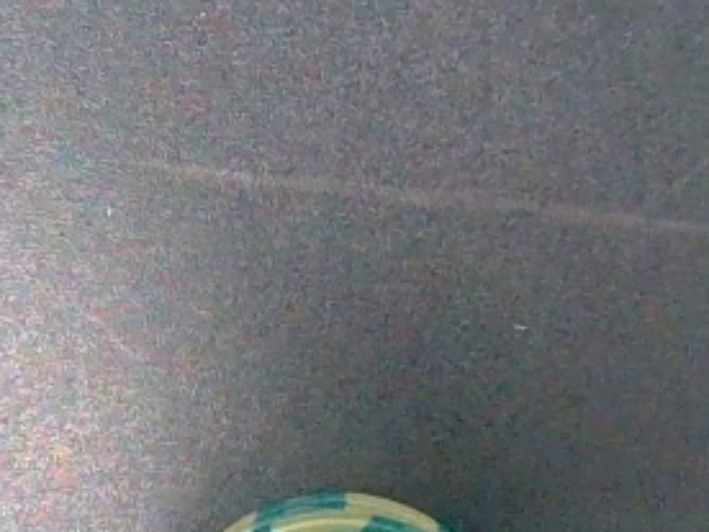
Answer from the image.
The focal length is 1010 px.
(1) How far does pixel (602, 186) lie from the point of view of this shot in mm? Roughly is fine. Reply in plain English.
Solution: The depth is 107 mm.
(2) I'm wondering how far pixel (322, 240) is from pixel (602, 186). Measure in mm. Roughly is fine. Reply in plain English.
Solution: I get 30 mm.
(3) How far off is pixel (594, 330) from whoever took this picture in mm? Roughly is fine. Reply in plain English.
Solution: It's 108 mm away.
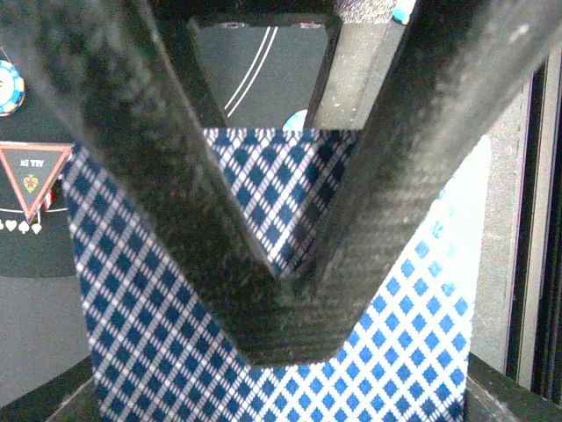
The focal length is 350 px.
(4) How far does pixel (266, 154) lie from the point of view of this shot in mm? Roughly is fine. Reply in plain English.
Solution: The depth is 53 mm.
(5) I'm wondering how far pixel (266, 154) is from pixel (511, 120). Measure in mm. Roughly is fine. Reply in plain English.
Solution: I get 231 mm.
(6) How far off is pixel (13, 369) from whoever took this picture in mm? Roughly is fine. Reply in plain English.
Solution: It's 264 mm away.
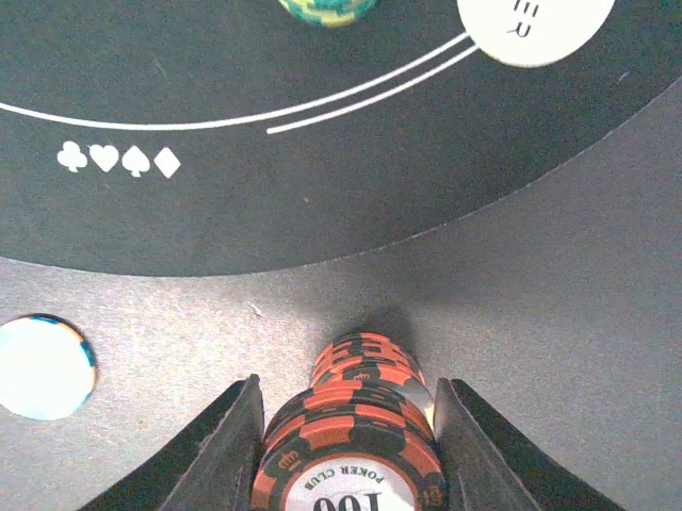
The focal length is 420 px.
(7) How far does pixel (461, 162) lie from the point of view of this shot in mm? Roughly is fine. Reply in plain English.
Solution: The depth is 137 mm.
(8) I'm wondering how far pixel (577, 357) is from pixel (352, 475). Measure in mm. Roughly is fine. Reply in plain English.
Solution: I get 111 mm.
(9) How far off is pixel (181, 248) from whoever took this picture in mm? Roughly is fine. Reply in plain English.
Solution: It's 144 mm away.
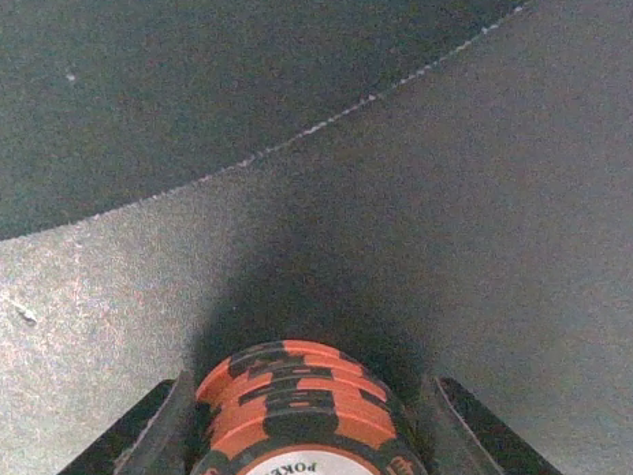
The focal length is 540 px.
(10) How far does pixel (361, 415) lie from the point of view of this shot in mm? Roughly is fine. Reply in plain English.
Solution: The depth is 77 mm.
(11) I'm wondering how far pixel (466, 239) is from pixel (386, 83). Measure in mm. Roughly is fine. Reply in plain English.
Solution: I get 30 mm.
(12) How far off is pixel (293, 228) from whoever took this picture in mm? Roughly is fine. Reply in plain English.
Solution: It's 92 mm away.
